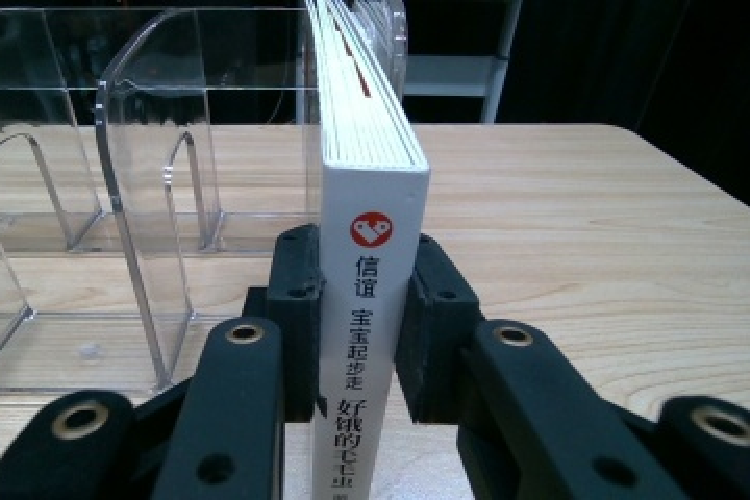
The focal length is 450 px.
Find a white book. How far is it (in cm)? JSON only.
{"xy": [373, 184], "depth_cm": 7.1}
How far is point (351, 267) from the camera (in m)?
0.078
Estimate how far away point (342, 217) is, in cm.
7.3
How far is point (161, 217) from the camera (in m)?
0.169
